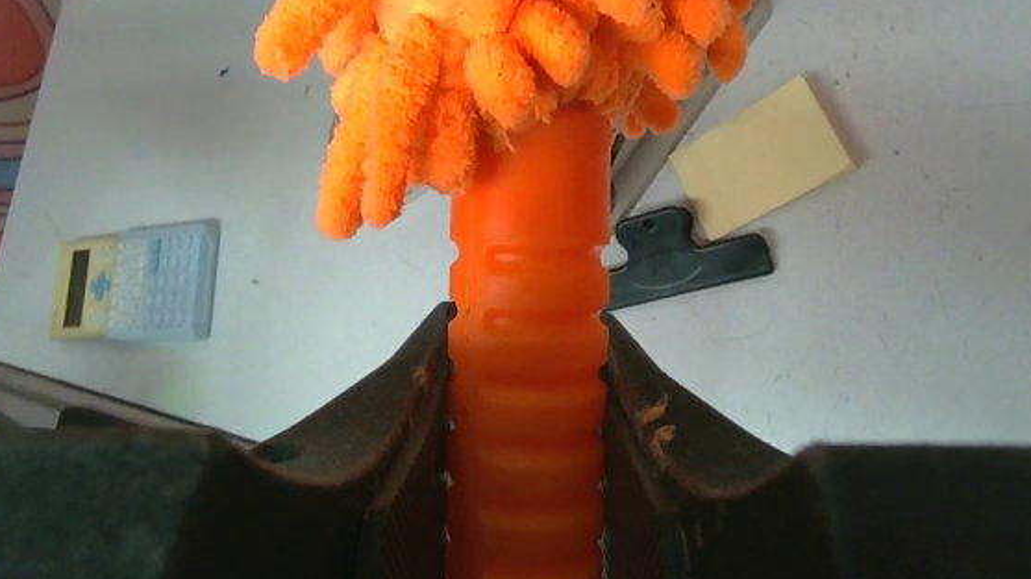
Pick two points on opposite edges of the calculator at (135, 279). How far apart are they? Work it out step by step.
Actual size: about 8.2 cm
Edges: (135, 230), (135, 341)
Size in pixels = 341 - 230 = 111 px
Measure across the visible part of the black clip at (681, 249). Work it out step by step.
Actual size: about 4.2 cm
Edges: (672, 208), (691, 291)
Size in pixels = sqrt((691 - 672)^2 + (291 - 208)^2) = 85 px
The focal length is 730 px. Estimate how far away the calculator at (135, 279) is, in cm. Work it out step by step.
Distance from the camera = focal length * actual size / size in pixels = 730 * 8.2 / 111 = 53.9 cm
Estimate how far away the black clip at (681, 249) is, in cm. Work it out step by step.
Distance from the camera = focal length * actual size / size in pixels = 730 * 4.2 / 85 = 36.1 cm
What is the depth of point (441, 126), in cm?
9.8
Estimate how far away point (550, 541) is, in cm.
10.3
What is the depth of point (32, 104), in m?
0.70
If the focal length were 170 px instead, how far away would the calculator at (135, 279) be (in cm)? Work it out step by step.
Distance from the camera = focal length * actual size / size in pixels = 170 * 8.2 / 111 = 12.6 cm
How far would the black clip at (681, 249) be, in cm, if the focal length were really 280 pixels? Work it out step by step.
Distance from the camera = focal length * actual size / size in pixels = 280 * 4.2 / 85 = 13.8 cm
